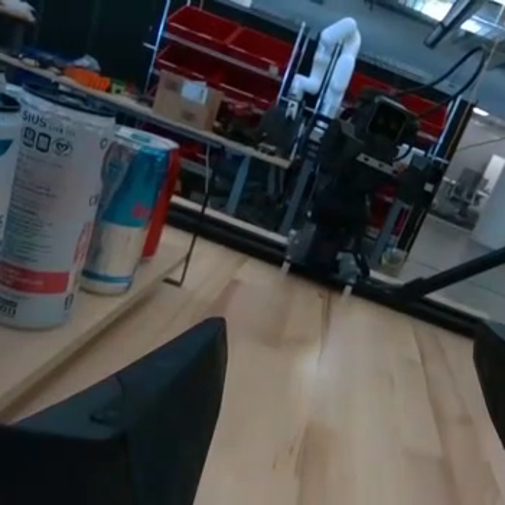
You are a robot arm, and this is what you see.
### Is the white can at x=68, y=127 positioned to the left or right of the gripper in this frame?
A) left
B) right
A)

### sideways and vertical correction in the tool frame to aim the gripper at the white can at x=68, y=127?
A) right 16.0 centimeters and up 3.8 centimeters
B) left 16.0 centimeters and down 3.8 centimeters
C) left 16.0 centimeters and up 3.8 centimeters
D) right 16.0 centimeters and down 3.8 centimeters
C)

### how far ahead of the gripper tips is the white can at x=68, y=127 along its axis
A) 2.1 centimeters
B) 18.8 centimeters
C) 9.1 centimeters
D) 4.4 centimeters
B)

